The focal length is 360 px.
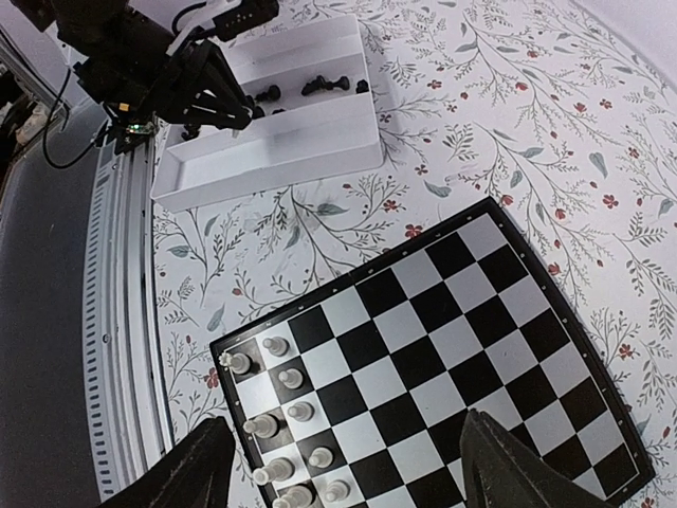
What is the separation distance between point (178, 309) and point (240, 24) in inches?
10.87

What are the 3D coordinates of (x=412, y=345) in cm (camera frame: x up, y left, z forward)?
(-7.0, -5.4, 26.1)

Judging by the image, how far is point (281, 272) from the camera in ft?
1.091

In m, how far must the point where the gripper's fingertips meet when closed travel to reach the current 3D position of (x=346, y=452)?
0.174

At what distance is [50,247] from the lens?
0.452 meters

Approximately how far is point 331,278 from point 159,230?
9.05 inches

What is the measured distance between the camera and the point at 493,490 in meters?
0.075

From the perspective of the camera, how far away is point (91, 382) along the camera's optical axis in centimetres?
33.4

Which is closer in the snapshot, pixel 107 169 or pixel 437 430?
pixel 437 430

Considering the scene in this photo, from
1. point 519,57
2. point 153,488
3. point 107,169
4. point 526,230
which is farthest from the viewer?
point 107,169

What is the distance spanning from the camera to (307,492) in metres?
0.227

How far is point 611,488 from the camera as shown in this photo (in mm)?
174

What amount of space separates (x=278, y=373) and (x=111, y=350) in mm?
221

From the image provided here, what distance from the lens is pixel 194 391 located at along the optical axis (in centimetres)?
30.4

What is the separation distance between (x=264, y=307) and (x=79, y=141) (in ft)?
1.878

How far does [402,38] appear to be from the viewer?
43.6cm

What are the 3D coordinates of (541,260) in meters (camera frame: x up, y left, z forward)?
(-0.008, -0.172, 0.277)

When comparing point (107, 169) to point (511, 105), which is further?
point (107, 169)

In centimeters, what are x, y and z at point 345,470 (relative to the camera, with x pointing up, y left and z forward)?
(-16.1, -0.4, 23.3)

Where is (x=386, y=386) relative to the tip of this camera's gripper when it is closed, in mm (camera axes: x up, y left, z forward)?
(-47, -33, 160)

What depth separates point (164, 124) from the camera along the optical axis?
0.489m

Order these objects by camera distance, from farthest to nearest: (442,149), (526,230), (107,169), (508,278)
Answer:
(107,169)
(442,149)
(526,230)
(508,278)

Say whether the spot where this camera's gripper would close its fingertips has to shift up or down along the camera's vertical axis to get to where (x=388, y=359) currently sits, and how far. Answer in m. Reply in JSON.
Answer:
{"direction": "down", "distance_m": 0.028}

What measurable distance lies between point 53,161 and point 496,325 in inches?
32.17

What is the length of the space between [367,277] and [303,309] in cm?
5.9

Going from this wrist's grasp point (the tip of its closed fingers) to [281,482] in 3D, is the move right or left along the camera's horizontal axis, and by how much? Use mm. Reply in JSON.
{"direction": "left", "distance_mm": 47}

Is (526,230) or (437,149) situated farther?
(437,149)
